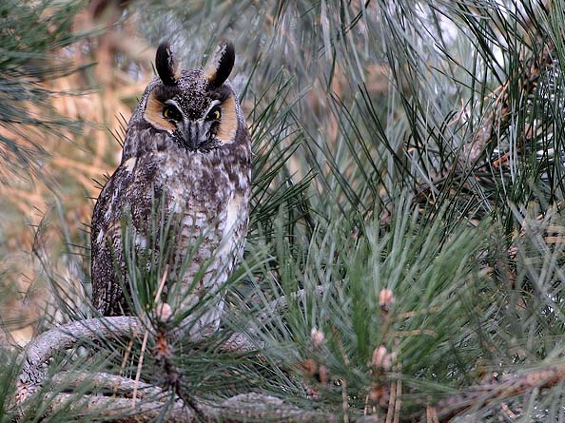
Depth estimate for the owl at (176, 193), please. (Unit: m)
Around 1.120 meters.
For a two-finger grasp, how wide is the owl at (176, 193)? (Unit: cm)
Probably around 13.4 centimeters.
